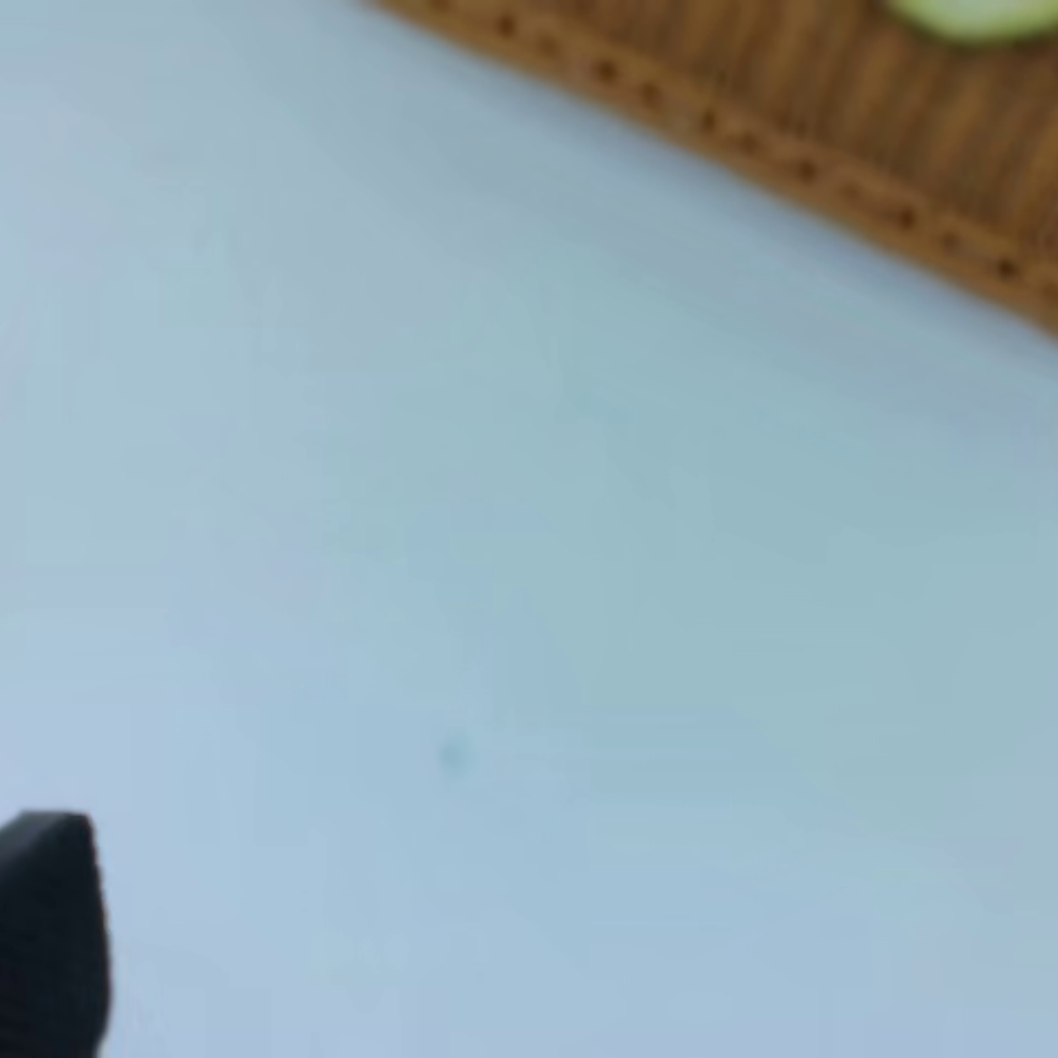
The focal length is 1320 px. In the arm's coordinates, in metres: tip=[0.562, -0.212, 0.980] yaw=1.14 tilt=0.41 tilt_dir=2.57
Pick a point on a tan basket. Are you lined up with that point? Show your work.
Tan basket: pixel (984, 164)
Going straight down, the gripper lands at: (548, 665)
Error right in the image ≈ 0.113 m
Error up in the image ≈ 0.130 m
Image right, in the arm's axes = (cos(yaw), sin(yaw)) = (cos(1.14), sin(1.14)) = (0.418, 0.909)
Image up, in the arm's axes = (-sin(yaw), cos(yaw)) = (-0.909, 0.418)
Move = error right × image right + error up × image up = 0.113 × (0.418, 0.909) + 0.130 × (-0.909, 0.418) = (-0.071, 0.157) m
Goal = tip + move = (0.562, -0.212) + (-0.071, 0.157) = (0.491, -0.055) m
Length of the move = √((-0.071)² + 0.157²) = 0.172 m
Lined up (within 0.02 m)? 0.172 ≥ 0.02, so no
